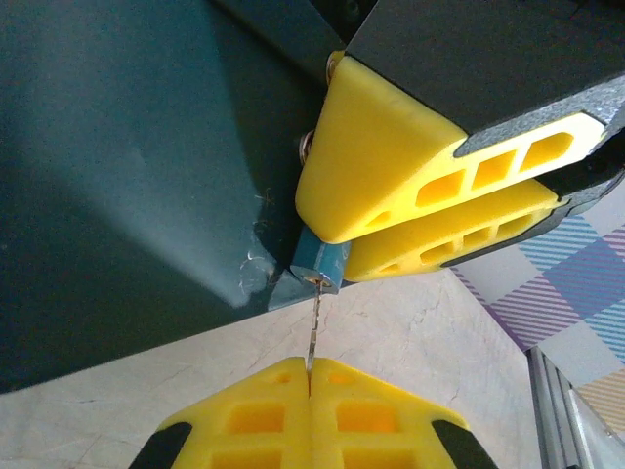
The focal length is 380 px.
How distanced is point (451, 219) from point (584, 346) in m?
0.61

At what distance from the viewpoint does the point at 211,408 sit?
6.8cm

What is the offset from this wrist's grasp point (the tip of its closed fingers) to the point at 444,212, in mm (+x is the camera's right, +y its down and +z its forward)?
(33, -41, 2)

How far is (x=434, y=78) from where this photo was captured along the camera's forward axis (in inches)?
2.92

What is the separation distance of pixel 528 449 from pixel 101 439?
0.38 meters

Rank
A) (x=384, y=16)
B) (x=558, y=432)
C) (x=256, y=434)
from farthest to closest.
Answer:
(x=558, y=432) > (x=384, y=16) > (x=256, y=434)

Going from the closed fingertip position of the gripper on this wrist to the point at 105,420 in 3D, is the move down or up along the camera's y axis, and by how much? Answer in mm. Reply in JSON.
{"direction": "down", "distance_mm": 36}

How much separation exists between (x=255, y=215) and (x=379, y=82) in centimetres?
3.9

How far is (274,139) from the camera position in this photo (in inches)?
3.57

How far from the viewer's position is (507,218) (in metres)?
0.10

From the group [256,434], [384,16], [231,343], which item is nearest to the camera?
[256,434]

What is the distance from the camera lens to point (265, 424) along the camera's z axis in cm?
7.3

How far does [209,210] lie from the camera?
0.263 feet

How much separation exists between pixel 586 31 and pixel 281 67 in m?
0.06

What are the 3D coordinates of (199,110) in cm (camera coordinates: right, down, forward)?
(-2.1, -2.5, 7.6)

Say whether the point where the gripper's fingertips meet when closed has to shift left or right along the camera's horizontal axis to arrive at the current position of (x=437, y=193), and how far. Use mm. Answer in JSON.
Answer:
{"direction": "right", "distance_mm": 27}

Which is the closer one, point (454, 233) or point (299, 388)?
point (299, 388)

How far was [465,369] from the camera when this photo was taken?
373 millimetres

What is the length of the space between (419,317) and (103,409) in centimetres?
30.1

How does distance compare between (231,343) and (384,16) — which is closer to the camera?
(384,16)

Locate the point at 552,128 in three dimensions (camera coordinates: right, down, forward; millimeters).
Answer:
(46, -20, 71)

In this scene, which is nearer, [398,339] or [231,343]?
[231,343]

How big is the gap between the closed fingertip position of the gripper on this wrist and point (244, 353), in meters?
0.13

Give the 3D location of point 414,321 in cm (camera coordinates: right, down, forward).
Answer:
(10.2, 8.2, 36.4)

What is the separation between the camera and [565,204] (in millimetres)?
104

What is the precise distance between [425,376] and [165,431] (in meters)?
0.30

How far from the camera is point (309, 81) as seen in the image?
3.80 inches
